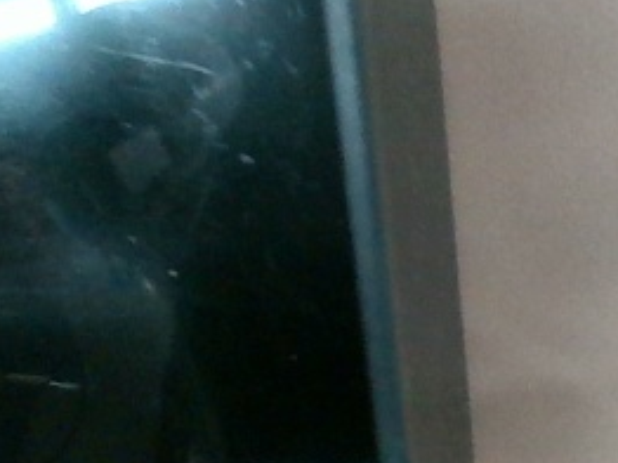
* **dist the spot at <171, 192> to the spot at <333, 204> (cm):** 3.9
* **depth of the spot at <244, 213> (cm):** 21.8
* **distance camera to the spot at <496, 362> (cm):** 21.9
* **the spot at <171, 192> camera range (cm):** 22.2
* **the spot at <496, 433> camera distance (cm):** 22.3
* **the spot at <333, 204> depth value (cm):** 21.2
